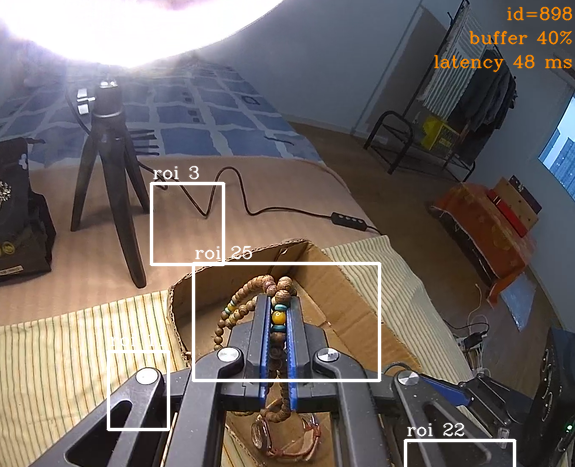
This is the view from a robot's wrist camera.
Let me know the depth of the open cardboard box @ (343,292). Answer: About 27.2 centimeters.
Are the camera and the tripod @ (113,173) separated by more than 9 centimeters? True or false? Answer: true
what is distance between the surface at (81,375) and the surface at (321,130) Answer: I get 195.8 centimeters.
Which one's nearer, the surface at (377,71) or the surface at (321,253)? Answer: The surface at (321,253), by the look of it.
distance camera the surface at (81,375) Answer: Roughly 15.2 centimeters.
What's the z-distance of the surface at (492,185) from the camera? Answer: 217.1 centimeters from the camera.
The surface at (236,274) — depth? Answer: 24.8 centimeters.
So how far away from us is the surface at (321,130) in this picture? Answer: 183.7 centimeters.
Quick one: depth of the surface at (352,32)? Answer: The surface at (352,32) sits about 132.6 centimeters away.
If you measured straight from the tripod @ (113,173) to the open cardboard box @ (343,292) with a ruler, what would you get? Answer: Best guess: 25.6 centimeters.
